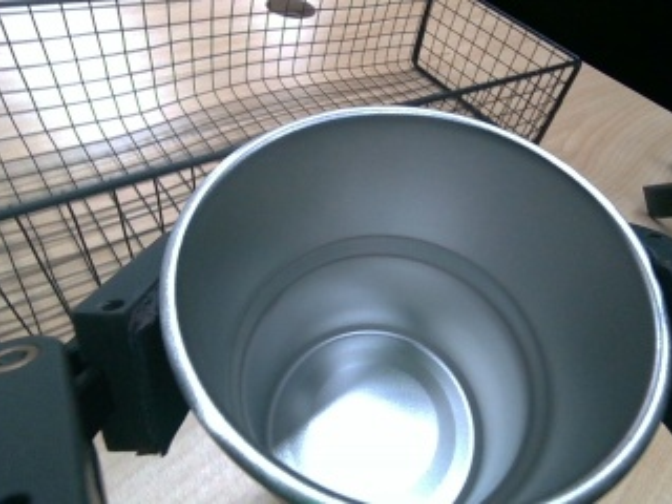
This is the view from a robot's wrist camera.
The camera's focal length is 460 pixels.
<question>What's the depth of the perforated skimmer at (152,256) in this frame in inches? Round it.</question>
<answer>I don't see a perforated skimmer.</answer>
<question>Depth reading at the shiny steel cup at (412,316) in inches? Round it.</question>
<answer>5 inches</answer>
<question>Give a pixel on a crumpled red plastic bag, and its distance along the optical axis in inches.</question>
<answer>I don't see any crumpled red plastic bag in this image.</answer>
